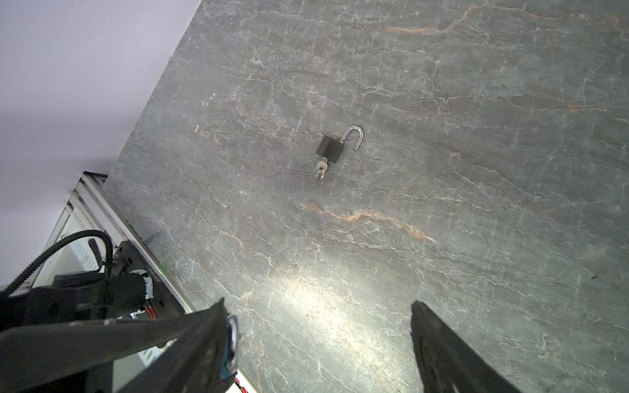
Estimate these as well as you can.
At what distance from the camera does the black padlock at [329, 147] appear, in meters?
approximately 0.315 m
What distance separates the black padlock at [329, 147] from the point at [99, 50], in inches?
approximately 19.4 in
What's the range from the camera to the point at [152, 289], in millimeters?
approximately 386 mm
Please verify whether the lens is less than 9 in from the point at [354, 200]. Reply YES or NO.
NO
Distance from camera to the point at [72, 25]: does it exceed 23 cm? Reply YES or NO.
YES
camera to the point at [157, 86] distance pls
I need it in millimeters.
approximately 477 mm
